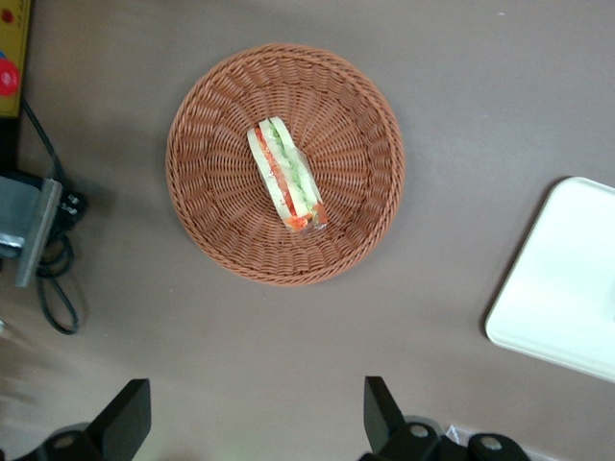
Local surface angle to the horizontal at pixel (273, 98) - 1°
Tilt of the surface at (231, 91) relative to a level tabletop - 61°
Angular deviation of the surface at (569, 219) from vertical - 89°
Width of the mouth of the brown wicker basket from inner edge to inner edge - 275 mm
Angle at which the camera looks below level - 76°
